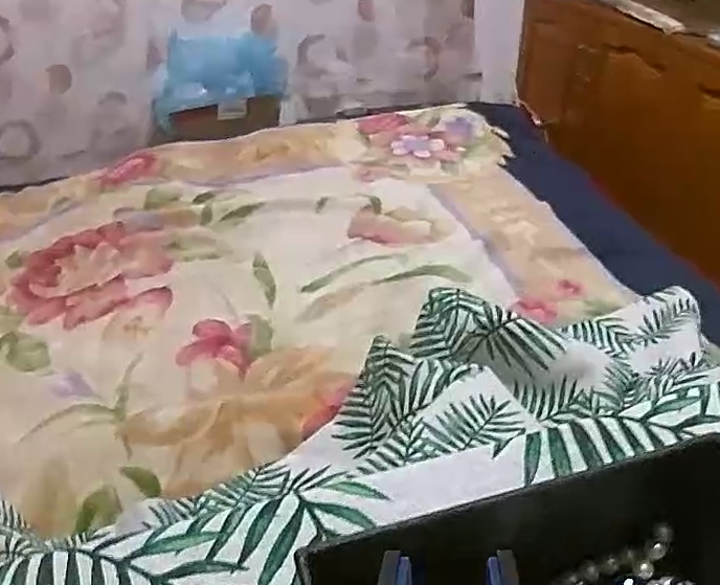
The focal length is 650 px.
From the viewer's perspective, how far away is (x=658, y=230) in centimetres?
157.5

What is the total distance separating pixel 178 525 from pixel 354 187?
3.016ft

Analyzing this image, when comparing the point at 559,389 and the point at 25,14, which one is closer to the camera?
the point at 559,389

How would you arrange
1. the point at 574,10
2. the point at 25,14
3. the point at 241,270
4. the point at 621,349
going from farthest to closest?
the point at 574,10, the point at 25,14, the point at 241,270, the point at 621,349

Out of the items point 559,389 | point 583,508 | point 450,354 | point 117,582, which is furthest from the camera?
point 450,354

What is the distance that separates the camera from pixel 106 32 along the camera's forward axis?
1.635 metres

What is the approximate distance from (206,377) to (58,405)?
0.177 metres

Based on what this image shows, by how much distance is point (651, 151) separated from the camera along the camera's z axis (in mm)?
1540

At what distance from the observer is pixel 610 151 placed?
171.3 centimetres

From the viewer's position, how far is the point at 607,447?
23.6 cm

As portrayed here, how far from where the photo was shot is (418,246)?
92.4 centimetres

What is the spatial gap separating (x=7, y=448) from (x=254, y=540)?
0.527 meters

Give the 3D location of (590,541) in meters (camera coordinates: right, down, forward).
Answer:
(0.068, 0.073, 0.172)

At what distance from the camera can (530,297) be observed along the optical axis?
818 millimetres

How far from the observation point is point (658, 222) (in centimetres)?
157.1

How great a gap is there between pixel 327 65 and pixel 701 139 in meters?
1.083

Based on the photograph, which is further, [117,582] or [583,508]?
[117,582]

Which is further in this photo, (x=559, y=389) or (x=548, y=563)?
(x=559, y=389)

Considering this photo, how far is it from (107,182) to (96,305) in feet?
1.305

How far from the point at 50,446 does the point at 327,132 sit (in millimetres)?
844

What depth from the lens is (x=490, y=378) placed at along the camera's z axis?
547 mm

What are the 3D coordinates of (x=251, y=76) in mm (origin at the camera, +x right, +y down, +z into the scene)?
(-318, -620, 1760)

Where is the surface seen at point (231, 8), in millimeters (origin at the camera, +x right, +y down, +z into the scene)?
(-388, -832, 1730)
